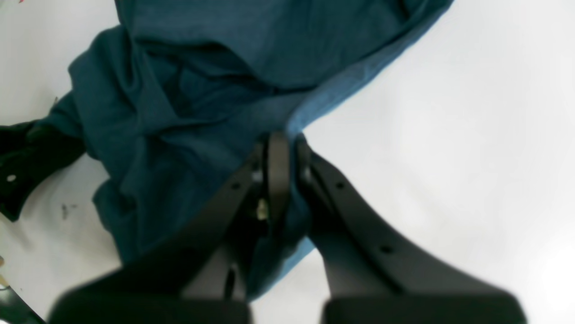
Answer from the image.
Range to the surface at (519, 248)?
1. 3.4 inches
2. 7.1 inches
2
How far is the surface at (374, 174) located from the surface at (385, 158)?
0.6 inches.
Say the depth of the surface at (566, 275).
1. 6.7 inches
2. 10.8 inches
1
Need to know the nearer one: the surface at (12, 248) or the surface at (385, 158).
1. the surface at (12, 248)
2. the surface at (385, 158)
2
